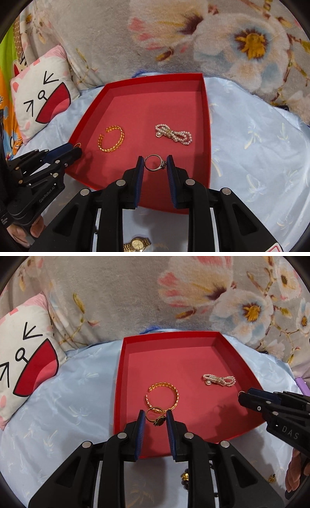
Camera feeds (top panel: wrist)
Q1. whats closer to the camera the blue quilt at pixel x=252, y=145 or pixel x=166, y=52
A1. the blue quilt at pixel x=252, y=145

Q2. Can you tell me which is farther away, pixel x=100, y=180 or pixel x=68, y=65?
A2. pixel x=68, y=65

Q3. How much distance separates the camera from pixel x=254, y=105? Give it in metres.
A3. around 0.178 m

Q4. Is pixel x=77, y=84 nearer the camera than pixel x=212, y=95, or is it the reverse?
A4. pixel x=212, y=95

